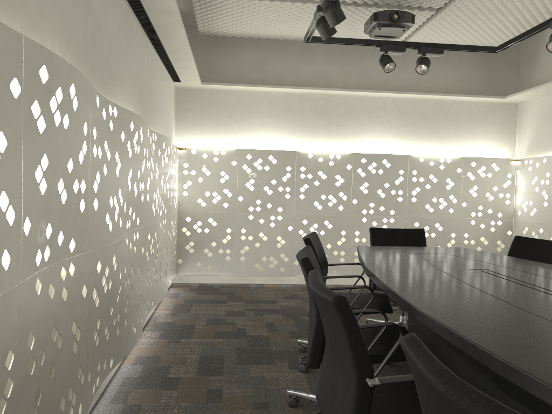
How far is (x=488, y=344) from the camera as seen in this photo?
1.18 meters

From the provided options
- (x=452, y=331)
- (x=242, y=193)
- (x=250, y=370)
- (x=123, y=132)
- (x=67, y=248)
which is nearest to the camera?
(x=452, y=331)

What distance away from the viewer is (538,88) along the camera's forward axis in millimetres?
4445

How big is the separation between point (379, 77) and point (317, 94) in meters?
0.70

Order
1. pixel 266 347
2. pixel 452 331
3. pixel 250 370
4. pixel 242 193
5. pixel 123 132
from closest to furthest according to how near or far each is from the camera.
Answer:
pixel 452 331, pixel 123 132, pixel 250 370, pixel 266 347, pixel 242 193

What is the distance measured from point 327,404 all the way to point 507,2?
3486 millimetres

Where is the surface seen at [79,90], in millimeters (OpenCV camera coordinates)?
(-682, -405, 1660)

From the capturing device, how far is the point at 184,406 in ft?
7.30

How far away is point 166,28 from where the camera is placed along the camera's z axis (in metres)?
3.05

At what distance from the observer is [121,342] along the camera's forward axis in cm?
247

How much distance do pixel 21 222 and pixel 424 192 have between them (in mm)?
4404

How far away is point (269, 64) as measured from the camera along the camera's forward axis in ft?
16.4

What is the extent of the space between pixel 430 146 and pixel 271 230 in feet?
6.42

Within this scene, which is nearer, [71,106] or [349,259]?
[71,106]

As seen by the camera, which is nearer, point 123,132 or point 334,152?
point 123,132

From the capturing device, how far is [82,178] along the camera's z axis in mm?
1774

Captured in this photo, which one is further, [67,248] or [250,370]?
[250,370]

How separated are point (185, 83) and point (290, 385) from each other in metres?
3.22

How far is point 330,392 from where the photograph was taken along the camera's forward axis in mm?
1414

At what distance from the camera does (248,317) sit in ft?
12.4

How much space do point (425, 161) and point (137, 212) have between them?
3.29 meters

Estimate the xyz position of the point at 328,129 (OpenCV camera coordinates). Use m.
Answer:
(0.56, -0.82, 5.08)

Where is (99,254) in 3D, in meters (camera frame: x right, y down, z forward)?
(-0.73, 0.20, 1.98)
